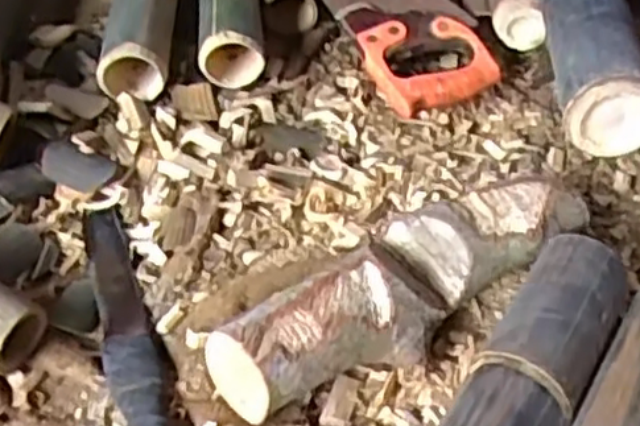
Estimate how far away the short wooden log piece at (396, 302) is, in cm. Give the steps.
Edges: (227, 403), (566, 188)
Actual size ≈ 30.7 cm
Size in the image = √((566 - 227)² + (403 - 188)²) = 401 px
Focal length ≈ 860 px
Depth = focal length · actual size / size in the image = 860 · 30.7 / 401 = 65.8 cm
